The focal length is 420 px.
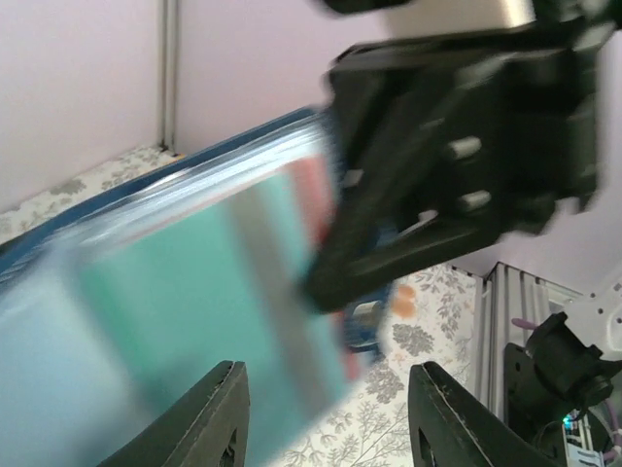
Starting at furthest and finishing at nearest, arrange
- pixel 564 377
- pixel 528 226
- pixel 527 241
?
pixel 527 241, pixel 564 377, pixel 528 226

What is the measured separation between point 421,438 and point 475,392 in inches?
20.35

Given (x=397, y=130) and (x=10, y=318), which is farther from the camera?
(x=397, y=130)

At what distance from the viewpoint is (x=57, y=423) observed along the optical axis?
9.5 cm

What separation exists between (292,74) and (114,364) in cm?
72.1

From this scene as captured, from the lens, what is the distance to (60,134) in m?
0.669

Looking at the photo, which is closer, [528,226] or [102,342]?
[102,342]

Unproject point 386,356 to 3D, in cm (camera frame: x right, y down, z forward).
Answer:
(10.0, 16.3, 55.7)

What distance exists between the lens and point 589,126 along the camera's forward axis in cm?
12.4

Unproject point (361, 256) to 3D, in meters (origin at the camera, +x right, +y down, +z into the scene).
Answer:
(0.015, 0.007, 0.128)

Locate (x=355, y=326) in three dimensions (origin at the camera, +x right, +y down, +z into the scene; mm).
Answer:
(15, 31, 140)

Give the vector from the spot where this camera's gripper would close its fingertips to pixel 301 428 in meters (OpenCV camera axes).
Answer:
(-0.007, 0.030, 0.043)

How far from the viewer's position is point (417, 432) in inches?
3.57

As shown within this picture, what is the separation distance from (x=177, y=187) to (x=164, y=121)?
863 mm

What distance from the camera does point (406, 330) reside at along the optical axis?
0.603m

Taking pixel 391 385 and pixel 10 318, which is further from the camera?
pixel 391 385

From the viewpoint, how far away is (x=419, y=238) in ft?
0.460

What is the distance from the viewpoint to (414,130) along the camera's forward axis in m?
0.122

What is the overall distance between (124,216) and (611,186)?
0.762 m

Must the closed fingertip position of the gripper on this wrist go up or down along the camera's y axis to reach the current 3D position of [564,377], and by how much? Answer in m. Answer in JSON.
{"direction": "down", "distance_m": 0.122}

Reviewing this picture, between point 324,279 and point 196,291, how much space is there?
36mm

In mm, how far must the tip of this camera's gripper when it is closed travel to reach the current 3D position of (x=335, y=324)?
40

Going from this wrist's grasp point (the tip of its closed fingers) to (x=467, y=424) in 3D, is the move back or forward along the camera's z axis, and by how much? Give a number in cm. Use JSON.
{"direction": "back", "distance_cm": 3.2}

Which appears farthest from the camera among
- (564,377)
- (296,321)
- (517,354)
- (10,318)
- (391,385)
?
(517,354)

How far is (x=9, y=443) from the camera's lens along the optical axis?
0.300ft

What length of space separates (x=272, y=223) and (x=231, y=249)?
0.043ft

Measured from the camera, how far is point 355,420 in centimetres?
47.6
